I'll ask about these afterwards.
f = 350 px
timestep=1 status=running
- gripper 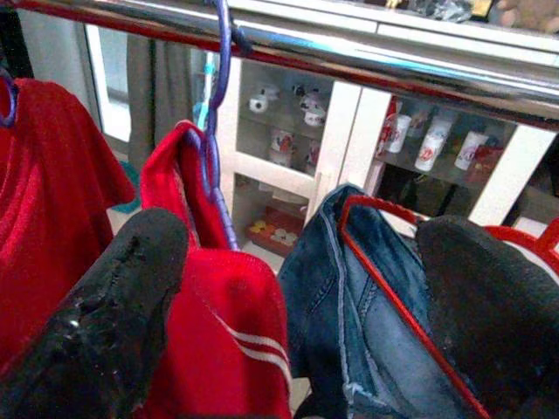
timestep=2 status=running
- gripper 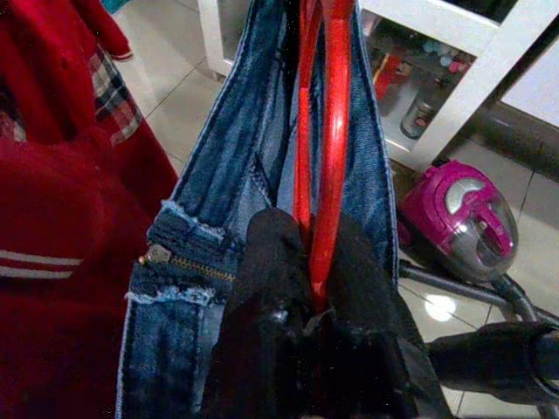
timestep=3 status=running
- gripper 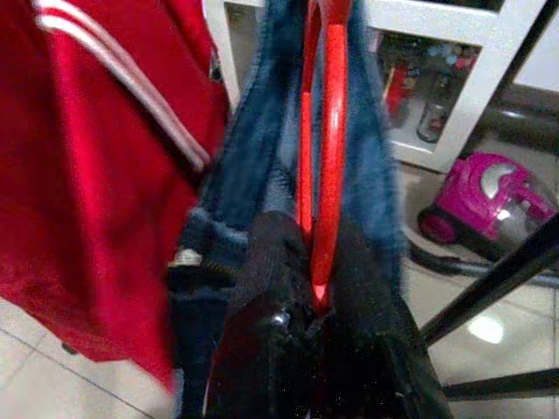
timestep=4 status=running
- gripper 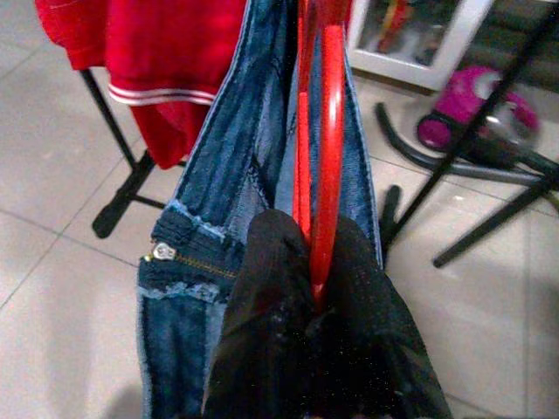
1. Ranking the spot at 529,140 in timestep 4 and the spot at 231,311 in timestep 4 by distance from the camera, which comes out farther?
That's the spot at 529,140 in timestep 4.
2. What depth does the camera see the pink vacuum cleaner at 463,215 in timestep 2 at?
Depth: 78.5 cm.
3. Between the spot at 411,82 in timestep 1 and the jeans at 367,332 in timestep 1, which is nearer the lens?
The spot at 411,82 in timestep 1, I think.
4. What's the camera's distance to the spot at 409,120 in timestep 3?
Looks like 108.3 cm.
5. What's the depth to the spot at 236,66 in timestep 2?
Somewhere near 15.2 cm.
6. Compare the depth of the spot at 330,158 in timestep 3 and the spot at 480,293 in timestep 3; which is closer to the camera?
The spot at 330,158 in timestep 3 is closer.
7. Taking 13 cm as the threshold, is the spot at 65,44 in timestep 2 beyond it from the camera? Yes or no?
Yes.
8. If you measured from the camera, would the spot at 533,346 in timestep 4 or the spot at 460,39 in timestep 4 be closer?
The spot at 533,346 in timestep 4 is nearer the lens.
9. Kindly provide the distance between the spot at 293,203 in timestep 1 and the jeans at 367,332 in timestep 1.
Estimated: 75.6 cm.
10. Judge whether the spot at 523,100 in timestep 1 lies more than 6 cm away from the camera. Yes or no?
Yes.
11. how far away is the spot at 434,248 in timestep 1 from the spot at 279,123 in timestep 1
They're about 87.7 cm apart.
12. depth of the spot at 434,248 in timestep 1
Maybe 9.3 cm.
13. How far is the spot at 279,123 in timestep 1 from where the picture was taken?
93.9 cm from the camera.
